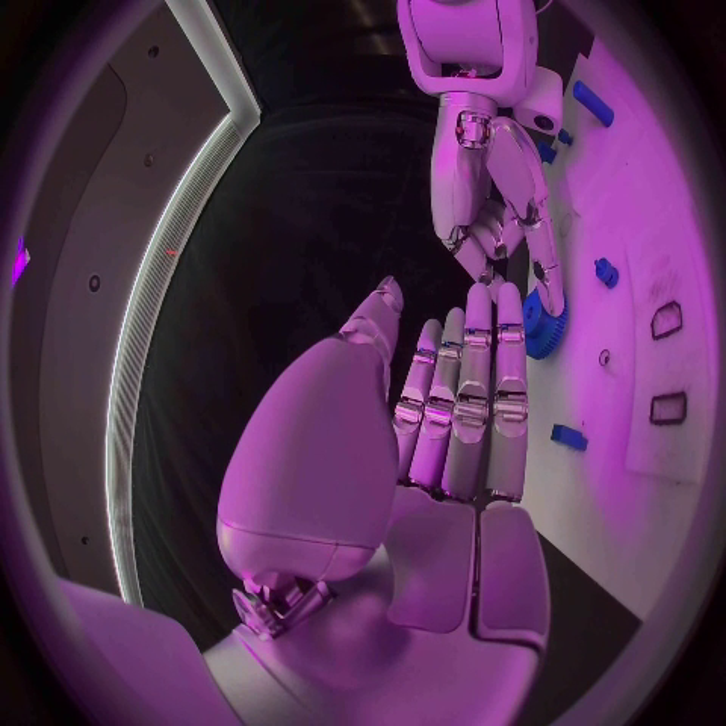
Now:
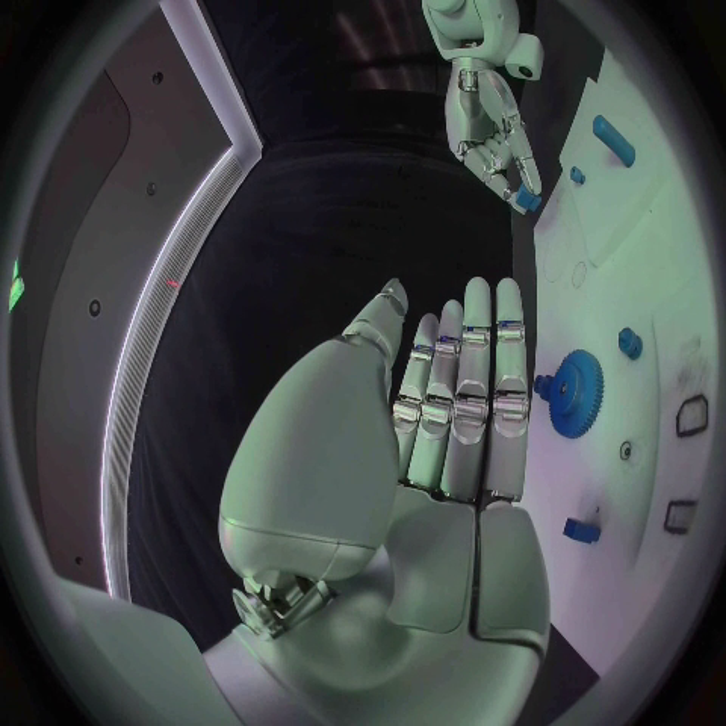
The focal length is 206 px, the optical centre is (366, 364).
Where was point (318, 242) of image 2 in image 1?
[319, 204]
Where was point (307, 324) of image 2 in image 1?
[309, 281]
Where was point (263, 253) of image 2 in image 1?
[264, 215]
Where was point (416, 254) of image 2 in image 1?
[416, 216]
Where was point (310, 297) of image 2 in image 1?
[312, 255]
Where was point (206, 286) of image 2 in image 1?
[206, 251]
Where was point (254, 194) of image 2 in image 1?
[254, 159]
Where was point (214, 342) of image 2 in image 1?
[215, 304]
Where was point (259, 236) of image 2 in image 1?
[259, 200]
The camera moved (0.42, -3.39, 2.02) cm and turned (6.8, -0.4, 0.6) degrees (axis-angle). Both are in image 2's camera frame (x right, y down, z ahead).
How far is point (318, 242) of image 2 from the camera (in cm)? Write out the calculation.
Match in image 1: (319, 204)
Lens distortion: too large to triangulate
Estimated depth ≈ 71.6 cm
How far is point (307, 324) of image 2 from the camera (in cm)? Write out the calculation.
Match in image 1: (309, 281)
Lens distortion: too large to triangulate
Estimated depth ≈ 62.6 cm
